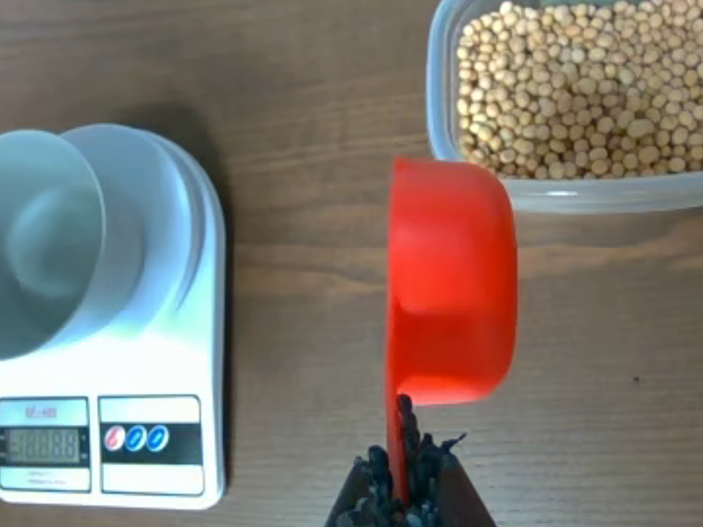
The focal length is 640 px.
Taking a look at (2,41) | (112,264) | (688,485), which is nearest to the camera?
(688,485)

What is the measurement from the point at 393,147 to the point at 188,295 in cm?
14.2

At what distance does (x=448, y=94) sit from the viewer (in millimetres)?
283

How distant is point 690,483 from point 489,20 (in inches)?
9.25

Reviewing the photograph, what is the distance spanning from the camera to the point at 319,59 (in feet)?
1.27

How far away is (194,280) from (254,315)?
0.04m

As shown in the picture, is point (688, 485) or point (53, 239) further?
point (53, 239)

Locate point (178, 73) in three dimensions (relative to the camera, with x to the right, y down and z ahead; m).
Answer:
(-0.111, -0.123, 0.421)

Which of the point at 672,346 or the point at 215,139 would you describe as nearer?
the point at 672,346

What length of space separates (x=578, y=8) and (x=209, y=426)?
279mm

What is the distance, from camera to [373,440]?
33.2cm

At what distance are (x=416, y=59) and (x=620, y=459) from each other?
0.24m

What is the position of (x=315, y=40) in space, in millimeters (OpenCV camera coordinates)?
(-21, -136, 392)

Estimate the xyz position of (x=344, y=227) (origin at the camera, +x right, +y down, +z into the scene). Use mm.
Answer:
(-3, -20, 361)

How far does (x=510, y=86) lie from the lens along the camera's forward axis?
0.29 meters

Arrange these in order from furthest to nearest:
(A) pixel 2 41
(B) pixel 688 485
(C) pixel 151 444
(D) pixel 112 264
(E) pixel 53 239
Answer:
(A) pixel 2 41 > (E) pixel 53 239 > (C) pixel 151 444 > (D) pixel 112 264 > (B) pixel 688 485

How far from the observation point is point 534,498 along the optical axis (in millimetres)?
301

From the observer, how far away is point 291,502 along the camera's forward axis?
34.1 centimetres

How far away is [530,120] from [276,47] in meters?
0.19

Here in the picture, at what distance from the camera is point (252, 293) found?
372mm

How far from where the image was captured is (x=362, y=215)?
35.9cm

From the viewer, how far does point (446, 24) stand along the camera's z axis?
28.5 cm

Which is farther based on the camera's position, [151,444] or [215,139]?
[215,139]
